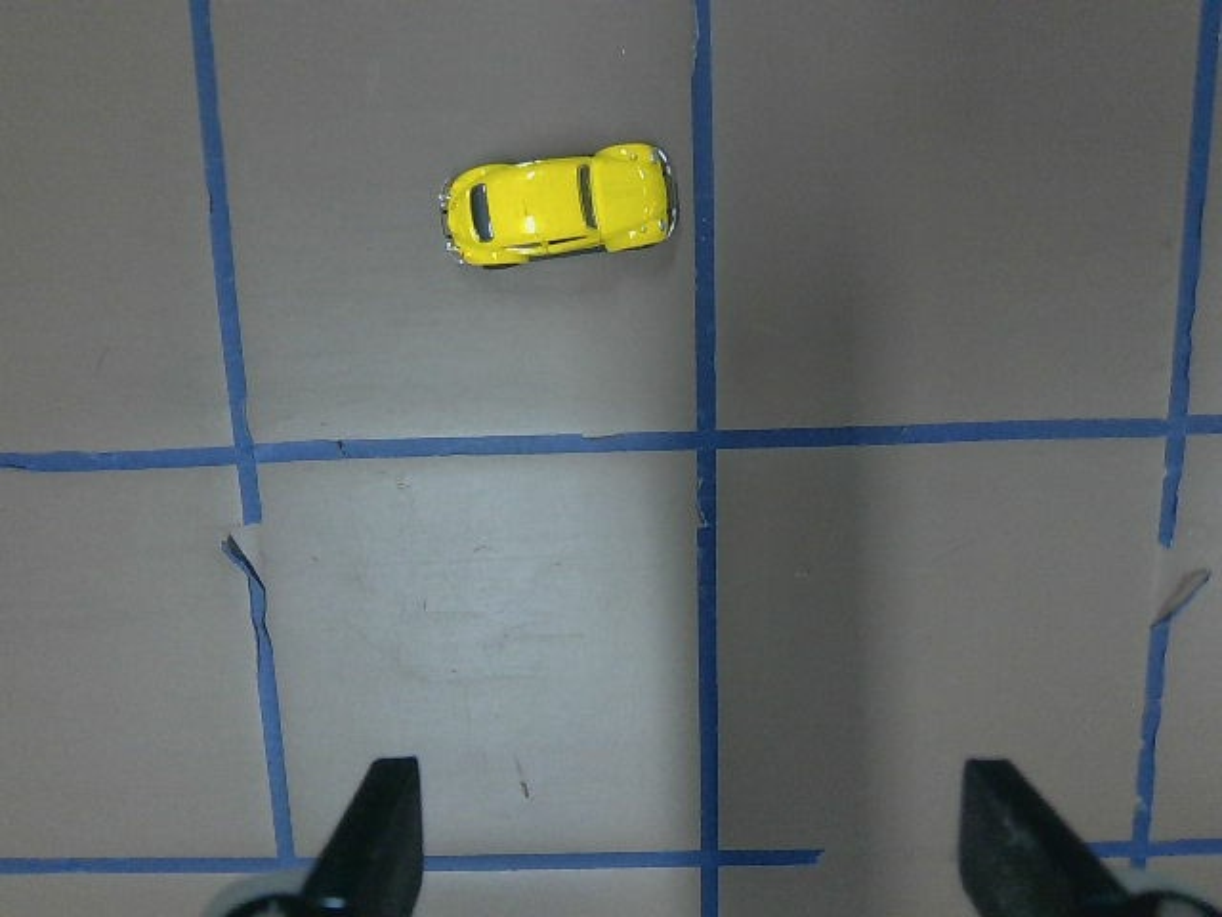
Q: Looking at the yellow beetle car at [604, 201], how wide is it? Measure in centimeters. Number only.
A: 4.2
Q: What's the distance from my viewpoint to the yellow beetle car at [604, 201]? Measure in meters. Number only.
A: 0.412
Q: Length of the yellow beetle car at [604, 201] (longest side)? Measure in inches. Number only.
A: 4.4
